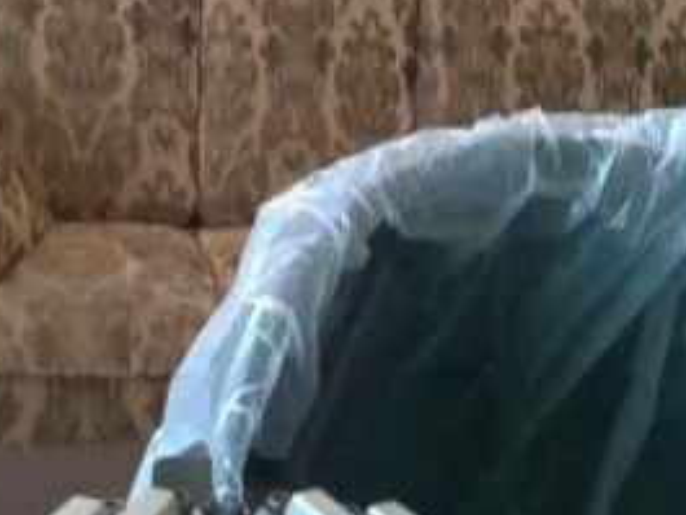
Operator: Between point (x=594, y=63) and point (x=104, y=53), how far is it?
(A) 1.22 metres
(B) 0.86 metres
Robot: A
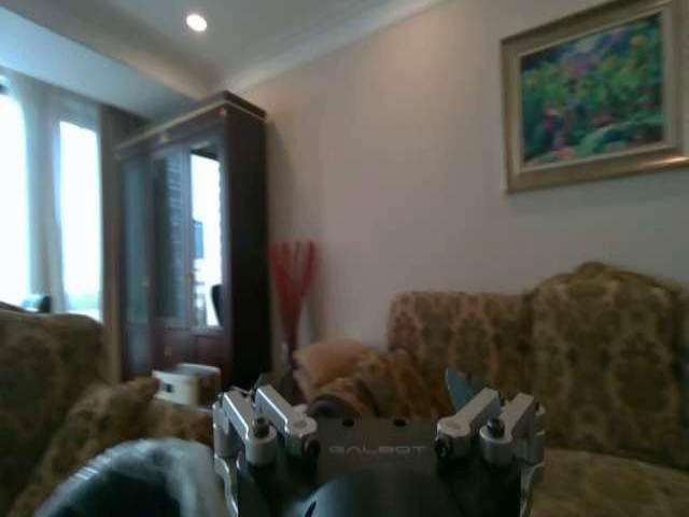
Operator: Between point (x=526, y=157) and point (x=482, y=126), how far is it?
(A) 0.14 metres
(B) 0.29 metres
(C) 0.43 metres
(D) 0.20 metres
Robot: B
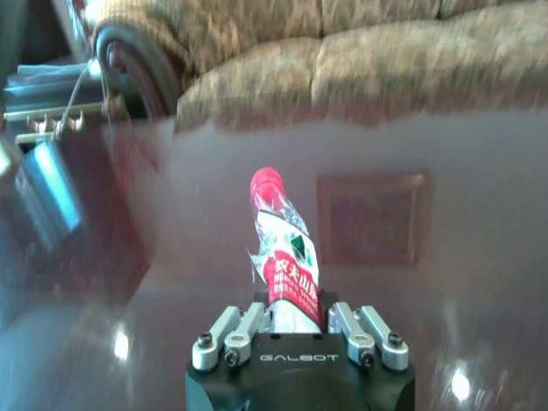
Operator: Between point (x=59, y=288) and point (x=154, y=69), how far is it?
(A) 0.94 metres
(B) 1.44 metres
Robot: A
